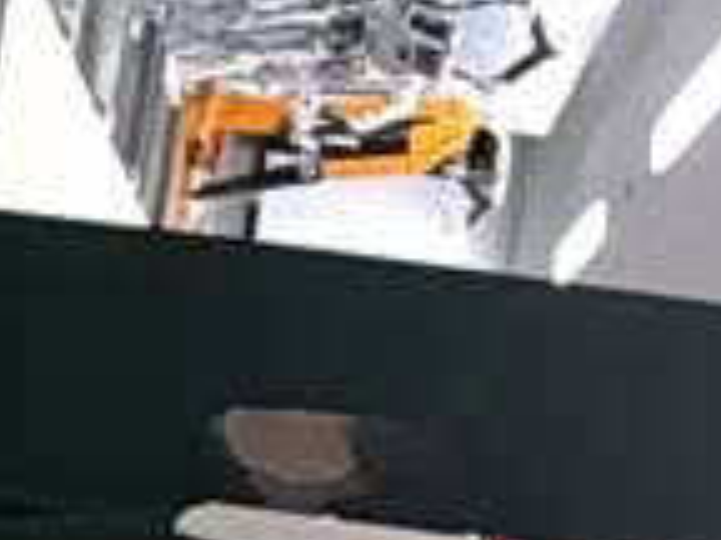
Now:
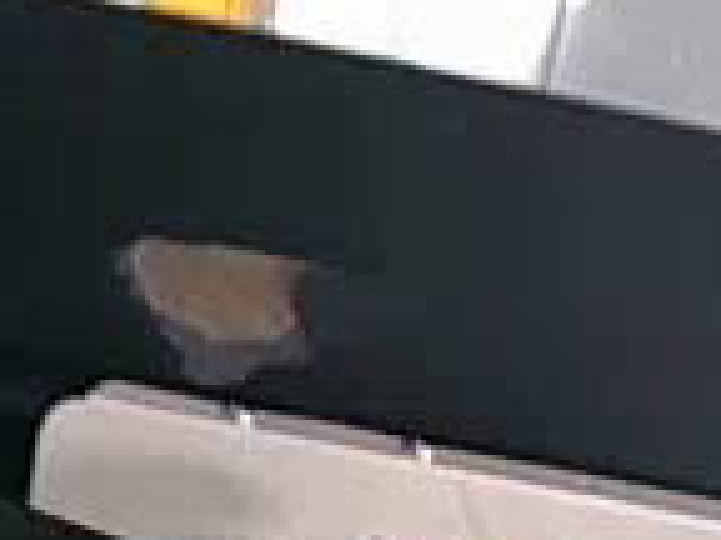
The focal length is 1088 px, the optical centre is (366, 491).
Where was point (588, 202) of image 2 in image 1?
[574, 353]
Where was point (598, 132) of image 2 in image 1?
[574, 303]
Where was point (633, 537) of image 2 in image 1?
out of view
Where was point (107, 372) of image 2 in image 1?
[211, 495]
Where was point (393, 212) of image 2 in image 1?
[427, 371]
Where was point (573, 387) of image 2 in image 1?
[582, 494]
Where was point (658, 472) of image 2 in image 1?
out of view
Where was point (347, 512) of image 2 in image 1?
out of view
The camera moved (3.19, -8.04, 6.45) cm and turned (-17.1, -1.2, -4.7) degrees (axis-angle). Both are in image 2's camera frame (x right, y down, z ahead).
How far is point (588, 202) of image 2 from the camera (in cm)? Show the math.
Same point in image 1: (574, 353)
Lens distortion: small
Corrected for the turn = (574, 353) rotated by (17.1, 1.2, 4.7) degrees = (643, 19)
Disparity in y = 19 - 202 = -183 px
Pixels from centre = 19 - 491 = -472 px
Depth = (focal length × move down - pixels from centre × move ahead) / disparity = (1088 × (-8.04) - (-472) × 6.45) / (-183) = (-8747.52 - (-3044.4)) / (-183) = -5703.12 / (-183) = 31.2 cm
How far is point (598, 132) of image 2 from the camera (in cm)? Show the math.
Same point in image 1: (574, 303)
Lens distortion: small
Corrected for the turn = (574, 303) rotated by (17.1, 1.2, 4.7) degrees = (651, -41)
Disparity in y = -41 - 132 = -173 px
Pixels from centre = -41 - 491 = -532 px
Depth = (focal length × move down - pixels from centre × move ahead) / disparity = (1088 × (-8.04) - (-532) × 6.45) / (-173) = (-8747.52 - (-3431.4)) / (-173) = -5316.12 / (-173) = 30.7 cm
